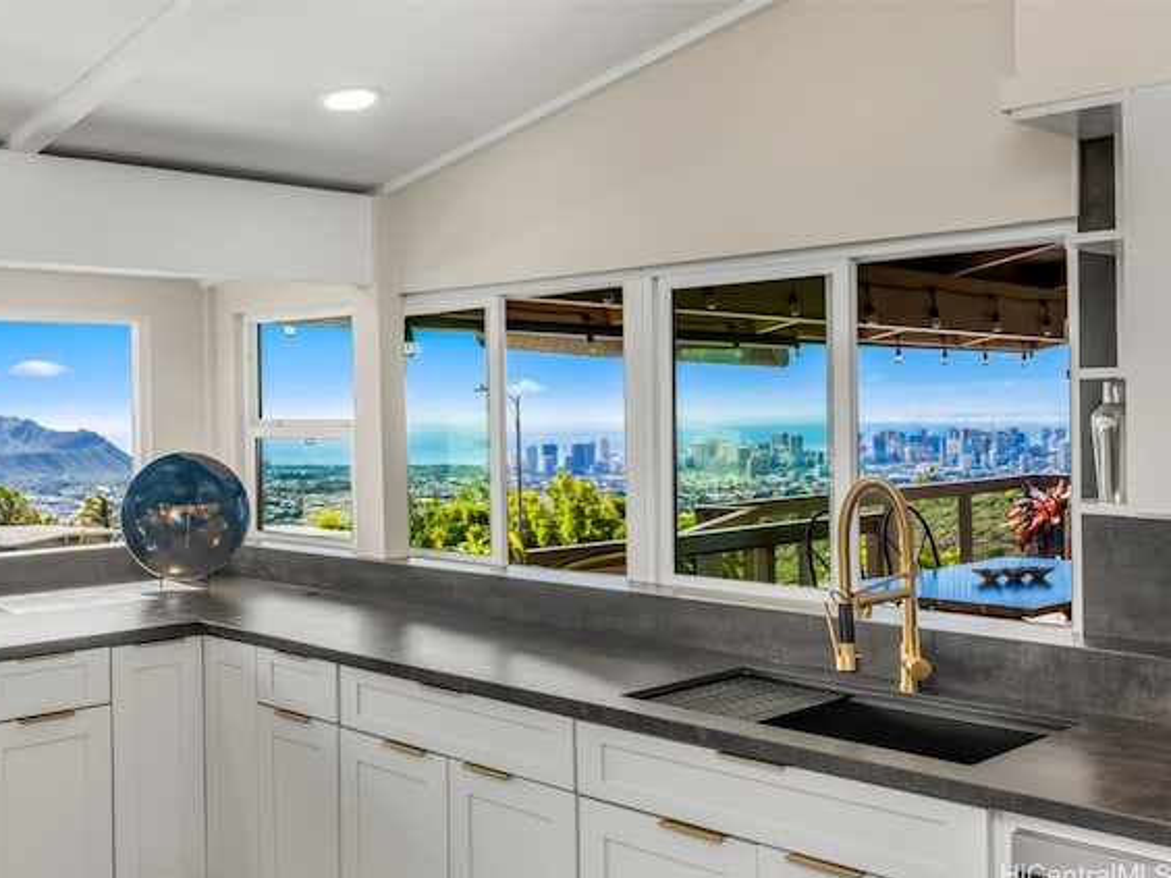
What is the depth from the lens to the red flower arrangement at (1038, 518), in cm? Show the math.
Edge pixels: (1037, 482), (1037, 556)
Real span across the view ~ 17.5 cm
Span in the image = 556 - 482 = 74 px
Focal length ~ 1210 px
Depth = focal length * real span / span in the image = 1210 * 17.5 / 74 = 286.1 cm
